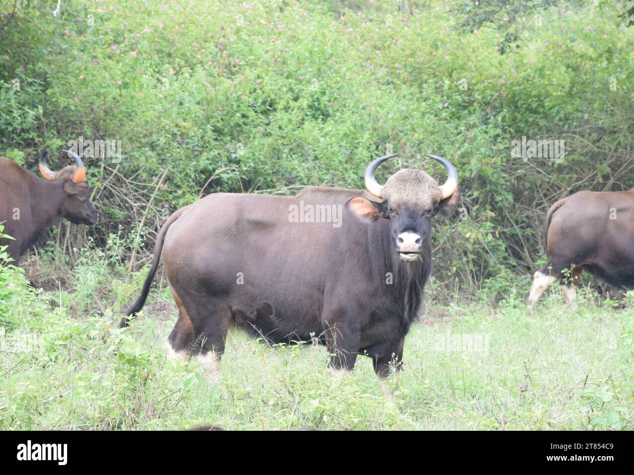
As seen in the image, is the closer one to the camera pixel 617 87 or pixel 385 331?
pixel 385 331

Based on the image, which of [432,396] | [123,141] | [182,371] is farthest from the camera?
[123,141]

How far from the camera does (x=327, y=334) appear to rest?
5.41m

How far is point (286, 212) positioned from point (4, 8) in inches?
218

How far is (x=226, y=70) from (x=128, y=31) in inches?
68.5

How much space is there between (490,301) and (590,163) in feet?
9.59

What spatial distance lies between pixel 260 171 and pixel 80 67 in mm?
2719

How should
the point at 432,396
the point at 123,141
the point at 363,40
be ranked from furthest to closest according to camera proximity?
the point at 363,40 > the point at 123,141 > the point at 432,396

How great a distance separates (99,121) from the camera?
9.49 meters

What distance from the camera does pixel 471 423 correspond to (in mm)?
4233

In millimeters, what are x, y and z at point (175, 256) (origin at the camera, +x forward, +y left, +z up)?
(5767, 1131, -153)

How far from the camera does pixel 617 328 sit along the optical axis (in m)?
7.42

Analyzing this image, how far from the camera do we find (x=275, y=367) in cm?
480

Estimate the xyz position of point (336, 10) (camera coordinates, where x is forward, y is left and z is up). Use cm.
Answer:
(1769, -48, 558)

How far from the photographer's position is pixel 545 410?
4.32 meters

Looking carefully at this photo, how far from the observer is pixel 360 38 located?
46.2 ft

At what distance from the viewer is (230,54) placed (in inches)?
459

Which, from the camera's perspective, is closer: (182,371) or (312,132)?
(182,371)

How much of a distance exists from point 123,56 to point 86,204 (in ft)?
8.93

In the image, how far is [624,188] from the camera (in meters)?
10.8

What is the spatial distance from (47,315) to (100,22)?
22.0 feet

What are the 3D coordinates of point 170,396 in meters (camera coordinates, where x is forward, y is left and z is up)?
(4.45, 0.90, -0.99)

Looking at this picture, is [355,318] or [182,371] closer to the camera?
[182,371]
